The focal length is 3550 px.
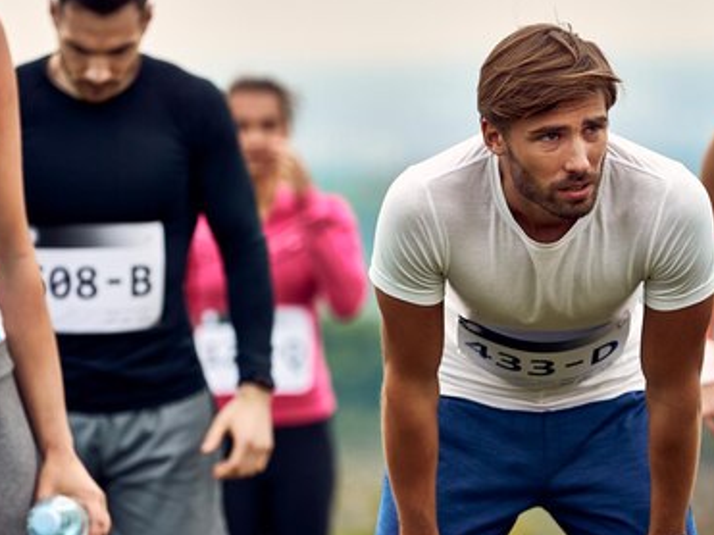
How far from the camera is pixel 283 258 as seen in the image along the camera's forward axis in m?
11.0

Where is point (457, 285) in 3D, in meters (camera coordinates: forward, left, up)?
(6.48, -0.18, -0.03)

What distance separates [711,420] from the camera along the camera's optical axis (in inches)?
352

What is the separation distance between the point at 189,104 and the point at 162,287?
0.45 m

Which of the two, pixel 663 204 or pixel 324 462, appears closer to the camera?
pixel 663 204

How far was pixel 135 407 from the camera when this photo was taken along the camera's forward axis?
28.0 ft

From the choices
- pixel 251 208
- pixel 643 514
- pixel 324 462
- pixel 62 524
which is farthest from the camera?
pixel 324 462

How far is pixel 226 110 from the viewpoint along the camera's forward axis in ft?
28.0

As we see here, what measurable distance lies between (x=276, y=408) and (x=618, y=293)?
4297 millimetres

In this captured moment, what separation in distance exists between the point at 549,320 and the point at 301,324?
4.44 m

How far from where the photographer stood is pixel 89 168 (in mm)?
8381

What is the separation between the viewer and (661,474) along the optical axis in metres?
6.56

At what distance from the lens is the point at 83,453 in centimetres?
846

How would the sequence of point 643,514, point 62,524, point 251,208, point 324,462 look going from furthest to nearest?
point 324,462 → point 251,208 → point 643,514 → point 62,524

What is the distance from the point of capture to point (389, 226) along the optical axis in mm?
6300

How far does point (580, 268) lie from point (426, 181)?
0.32 metres

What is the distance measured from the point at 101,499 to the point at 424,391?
0.75 meters

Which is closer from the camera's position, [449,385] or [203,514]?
[449,385]

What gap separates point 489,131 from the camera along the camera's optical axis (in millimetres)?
6239

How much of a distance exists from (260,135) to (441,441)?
15.0 feet

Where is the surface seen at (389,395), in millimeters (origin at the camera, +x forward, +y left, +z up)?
(6529, -60, -235)

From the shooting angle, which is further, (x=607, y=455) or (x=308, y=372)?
(x=308, y=372)

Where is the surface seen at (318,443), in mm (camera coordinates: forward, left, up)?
(10668, 116, -529)
